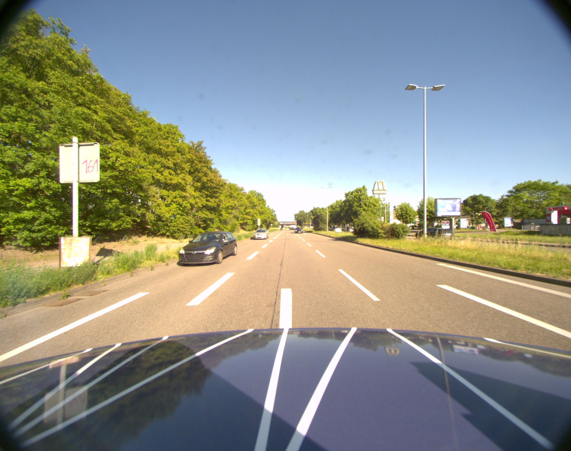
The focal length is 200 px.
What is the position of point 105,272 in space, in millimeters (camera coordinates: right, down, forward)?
(-5598, 1370, 6184)

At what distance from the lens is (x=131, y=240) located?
1415 cm

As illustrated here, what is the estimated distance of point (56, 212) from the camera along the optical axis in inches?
338

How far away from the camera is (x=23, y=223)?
832 centimetres

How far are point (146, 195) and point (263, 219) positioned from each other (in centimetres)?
5382

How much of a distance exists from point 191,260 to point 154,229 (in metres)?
10.9

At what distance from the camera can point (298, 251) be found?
13.5 meters

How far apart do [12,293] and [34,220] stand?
6.49 m

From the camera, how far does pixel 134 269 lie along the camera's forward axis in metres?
7.48

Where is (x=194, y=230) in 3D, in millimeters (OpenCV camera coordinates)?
(-9774, 323, 21289)

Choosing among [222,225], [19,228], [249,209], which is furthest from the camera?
[249,209]

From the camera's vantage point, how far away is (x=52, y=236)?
8.74 meters

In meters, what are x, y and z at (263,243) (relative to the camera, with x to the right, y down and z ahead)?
(-2.45, 1.63, 21.16)

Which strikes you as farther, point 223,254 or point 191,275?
point 223,254

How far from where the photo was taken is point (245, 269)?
8.16 meters

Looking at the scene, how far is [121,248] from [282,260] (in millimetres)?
10216

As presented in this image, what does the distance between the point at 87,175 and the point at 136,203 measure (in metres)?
11.0

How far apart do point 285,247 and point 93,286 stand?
11696mm

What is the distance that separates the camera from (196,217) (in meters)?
22.8

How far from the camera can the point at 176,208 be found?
703 inches

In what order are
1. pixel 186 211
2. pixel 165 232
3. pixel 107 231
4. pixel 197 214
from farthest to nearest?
pixel 197 214 > pixel 186 211 > pixel 165 232 > pixel 107 231

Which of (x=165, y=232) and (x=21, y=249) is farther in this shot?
(x=165, y=232)

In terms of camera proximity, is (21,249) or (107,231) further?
(107,231)
